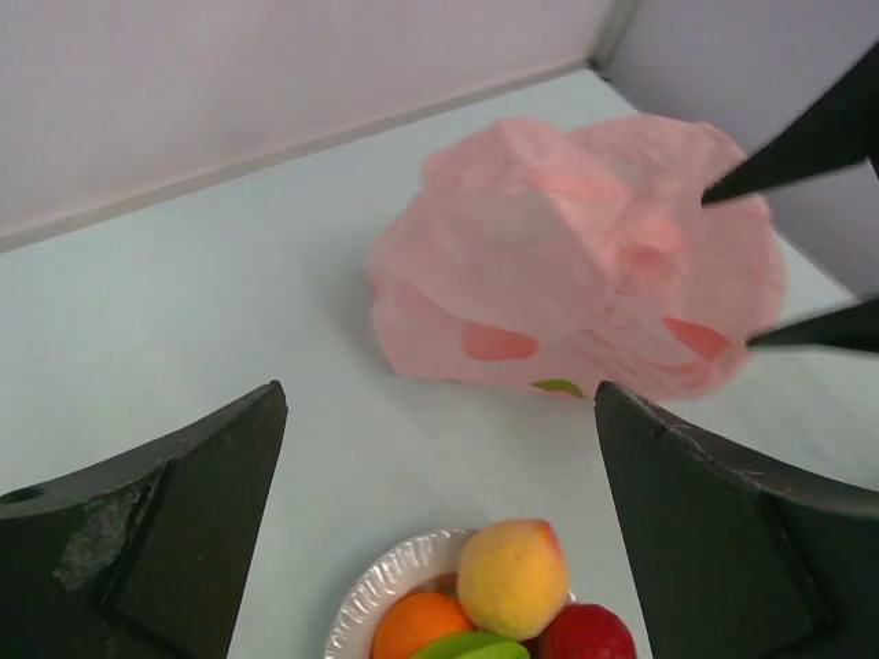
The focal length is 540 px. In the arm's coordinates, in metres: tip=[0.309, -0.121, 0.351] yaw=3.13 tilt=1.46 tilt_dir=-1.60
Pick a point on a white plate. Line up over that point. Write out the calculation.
White plate: pixel (374, 592)
Going straight down, the gripper lands at: (372, 576)
Error right in the picture ≈ 0.002 m
Error up in the picture ≈ -0.011 m
Picture right, in the arm's axes = (cos(yaw), sin(yaw)) = (cos(3.13), sin(3.13)) = (-1.000, 0.012)
Picture up, in the arm's axes = (-sin(yaw), cos(yaw)) = (-0.012, -1.000)
Move = error right × picture right + error up × picture up = 0.002 × (-1.000, 0.012) + (-0.011) × (-0.012, -1.000) = (-0.002, 0.011) m
Goal = tip + move = (0.309, -0.121) + (-0.002, 0.011) = (0.307, -0.110) m
Length of the move = √((-0.002)² + 0.011²) = 0.011 m
Lined up to begin with (within 0.02 m)? 0.011 < 0.02, so yes
